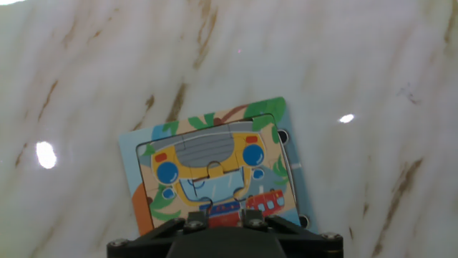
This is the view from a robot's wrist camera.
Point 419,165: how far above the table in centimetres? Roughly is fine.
0
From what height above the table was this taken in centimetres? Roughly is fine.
28
